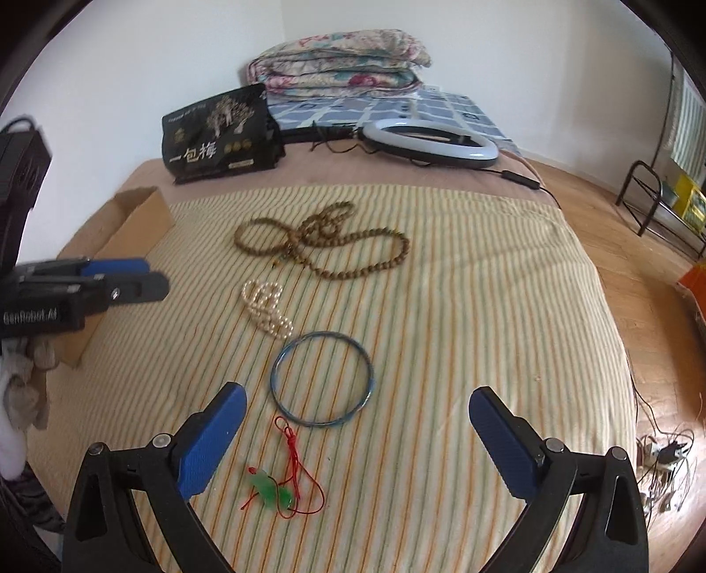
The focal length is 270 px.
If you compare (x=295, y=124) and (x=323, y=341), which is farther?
(x=295, y=124)

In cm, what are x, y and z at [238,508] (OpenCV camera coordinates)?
(-7.3, 12.6, 12.2)

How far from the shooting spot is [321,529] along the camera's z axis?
11.7 cm

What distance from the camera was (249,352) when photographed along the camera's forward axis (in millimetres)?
190

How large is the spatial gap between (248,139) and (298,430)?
1.372 ft

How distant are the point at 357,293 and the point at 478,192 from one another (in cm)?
23.1

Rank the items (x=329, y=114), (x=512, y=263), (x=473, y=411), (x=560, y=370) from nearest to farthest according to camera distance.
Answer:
(x=473, y=411) < (x=560, y=370) < (x=512, y=263) < (x=329, y=114)

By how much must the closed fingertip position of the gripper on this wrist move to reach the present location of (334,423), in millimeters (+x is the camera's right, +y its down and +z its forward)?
(-14, 36, 28)

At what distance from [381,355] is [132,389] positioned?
216 millimetres

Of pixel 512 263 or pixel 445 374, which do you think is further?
pixel 512 263

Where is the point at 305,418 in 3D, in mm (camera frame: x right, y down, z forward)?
(-32, 72, 161)

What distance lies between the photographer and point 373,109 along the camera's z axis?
69.7 centimetres

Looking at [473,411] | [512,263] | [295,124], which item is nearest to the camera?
[473,411]

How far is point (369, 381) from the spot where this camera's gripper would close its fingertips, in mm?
46

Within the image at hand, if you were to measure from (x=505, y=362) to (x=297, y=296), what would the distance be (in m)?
0.171

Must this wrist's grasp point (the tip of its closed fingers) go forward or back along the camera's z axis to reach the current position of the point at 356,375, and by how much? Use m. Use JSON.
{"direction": "forward", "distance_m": 0.048}

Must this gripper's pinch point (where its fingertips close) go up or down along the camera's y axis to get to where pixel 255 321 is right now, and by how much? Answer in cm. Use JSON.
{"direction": "up", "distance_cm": 2.4}

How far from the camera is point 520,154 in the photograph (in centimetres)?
47.1

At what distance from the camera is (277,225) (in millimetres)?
278

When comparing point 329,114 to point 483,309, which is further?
point 329,114

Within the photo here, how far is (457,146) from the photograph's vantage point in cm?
34.0

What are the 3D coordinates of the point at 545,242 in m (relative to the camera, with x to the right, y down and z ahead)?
(0.219, -0.073, 0.252)

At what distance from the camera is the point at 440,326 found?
19.6 cm

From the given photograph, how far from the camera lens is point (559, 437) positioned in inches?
5.26

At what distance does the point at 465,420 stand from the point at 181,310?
25.2 cm

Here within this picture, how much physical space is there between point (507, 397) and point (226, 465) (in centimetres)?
19.4

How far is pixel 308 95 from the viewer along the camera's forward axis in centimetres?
86.4
